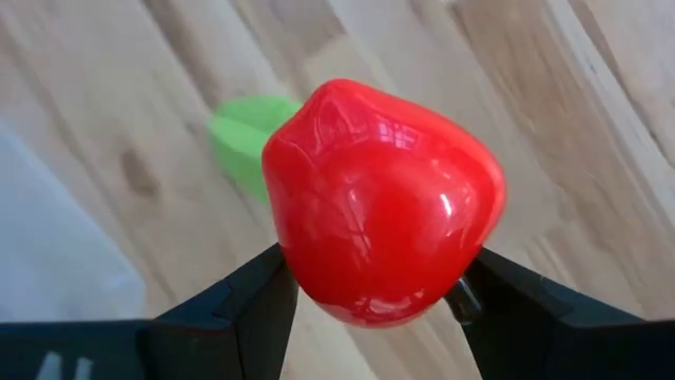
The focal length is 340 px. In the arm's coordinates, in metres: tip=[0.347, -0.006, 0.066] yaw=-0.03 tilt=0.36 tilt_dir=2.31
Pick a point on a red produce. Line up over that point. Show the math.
Red produce: pixel (380, 206)
Spot straight below the gripper: (376, 250)
Error right in the image ≈ 0.006 m
Error up in the image ≈ 0.019 m
Image right, in the arm's axes = (cos(yaw), sin(yaw)) = (cos(-0.03), sin(-0.03)) = (1.000, -0.030)
Image up, in the arm's axes = (-sin(yaw), cos(yaw)) = (0.030, 1.000)
Move = error right × image right + error up × image up = 0.006 × (1.000, -0.030) + 0.019 × (0.030, 1.000) = (0.007, 0.019) m
Goal = tip + move = (0.347, -0.006) + (0.007, 0.019) = (0.354, 0.013) m
Distance to move = √(0.007² + 0.019²) = 0.02025 m
Lined up before moving (within 0.02 m)? 0.02025 ≥ 0.02, so no
